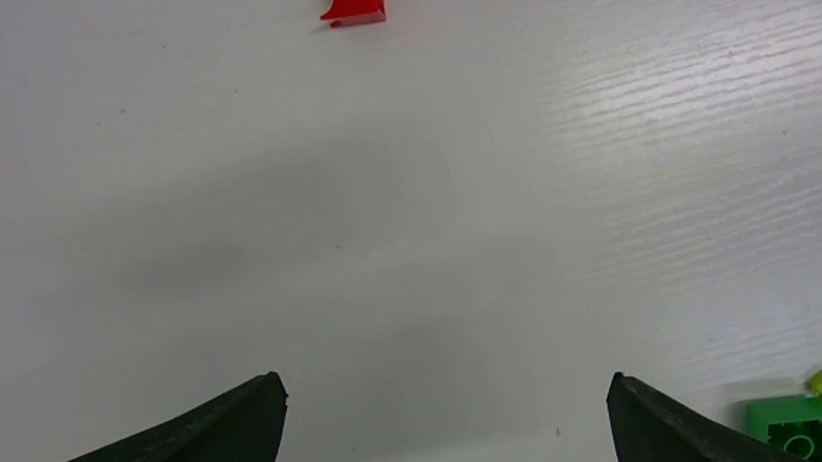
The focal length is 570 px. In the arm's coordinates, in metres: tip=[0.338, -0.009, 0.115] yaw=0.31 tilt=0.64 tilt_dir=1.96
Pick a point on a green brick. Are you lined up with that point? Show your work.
Green brick: pixel (798, 425)
Where the gripper would land if lowered straight down: (467, 303)
Error right in the image ≈ 0.144 m
Error up in the image ≈ -0.051 m
Image right, in the arm's axes = (cos(yaw), sin(yaw)) = (cos(0.31), sin(0.31)) = (0.952, 0.305)
Image up, in the arm's axes = (-sin(yaw), cos(yaw)) = (-0.305, 0.952)
Move = error right · image right + error up · image up = 0.144 · (0.952, 0.305) + (-0.051) · (-0.305, 0.952) = (0.153, -0.005) m
New position = tip + move = (0.338, -0.009) + (0.153, -0.005) = (0.491, -0.014) m
Distance to move = √(0.153² + (-0.005)²) = 0.153 m
Lined up (within 0.02 m)? 0.153 ≥ 0.02, so no
